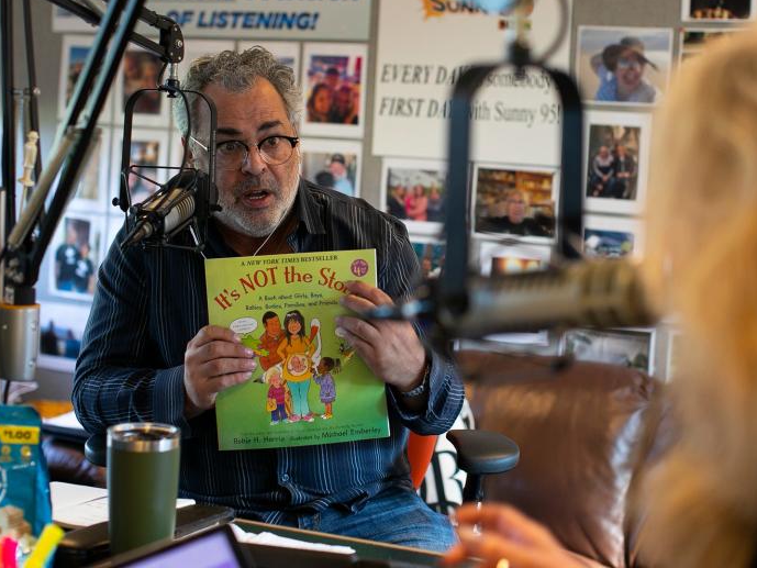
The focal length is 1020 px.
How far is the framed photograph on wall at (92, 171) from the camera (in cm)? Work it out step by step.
Edge pixels: (109, 129), (86, 205)
Actual size parallel to the image plane ≈ 30.0 cm
Size in the image = √((109 − 86)² + (205 − 129)²) = 79 px
Depth = focal length × actual size / size in the image = 1020 × 30.0 / 79 = 387.3 cm
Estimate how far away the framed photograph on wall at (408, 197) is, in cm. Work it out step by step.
Edge pixels: (413, 159), (413, 235)
Actual size parallel to the image plane ≈ 26.4 cm
Size in the image = 235 − 159 = 76 px
Depth = focal length × actual size / size in the image = 1020 × 26.4 / 76 = 354.3 cm
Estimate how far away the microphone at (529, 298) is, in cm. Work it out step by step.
Edge pixels: (366, 313), (646, 294)
Actual size parallel to the image plane ≈ 21.8 cm
Size in the image = √((646 − 366)² + (313 − 294)²) = 281 px
Depth = focal length × actual size / size in the image = 1020 × 21.8 / 281 = 79.1 cm
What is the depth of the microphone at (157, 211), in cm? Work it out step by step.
Edge pixels: (124, 242), (198, 187)
Actual size parallel to the image plane ≈ 13.9 cm
Size in the image = √((198 − 124)² + (242 − 187)²) = 92 px
Depth = focal length × actual size / size in the image = 1020 × 13.9 / 92 = 154.1 cm
